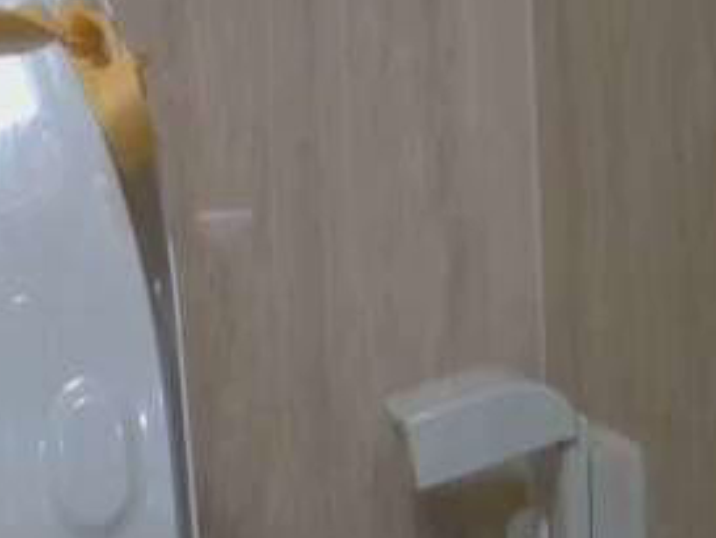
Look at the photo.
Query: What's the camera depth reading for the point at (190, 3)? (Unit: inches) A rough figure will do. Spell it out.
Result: Twenty-six inches.
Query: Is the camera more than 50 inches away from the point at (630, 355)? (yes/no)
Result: No.
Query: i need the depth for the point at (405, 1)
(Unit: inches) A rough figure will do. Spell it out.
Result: Twenty-seven inches.
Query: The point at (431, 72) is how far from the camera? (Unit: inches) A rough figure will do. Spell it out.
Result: Twenty-seven inches.
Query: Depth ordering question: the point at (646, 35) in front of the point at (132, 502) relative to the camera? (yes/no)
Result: No.
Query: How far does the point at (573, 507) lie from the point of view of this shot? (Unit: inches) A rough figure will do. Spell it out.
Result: Twenty-three inches.
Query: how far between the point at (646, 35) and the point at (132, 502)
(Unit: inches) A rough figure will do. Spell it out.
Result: Seventeen inches.
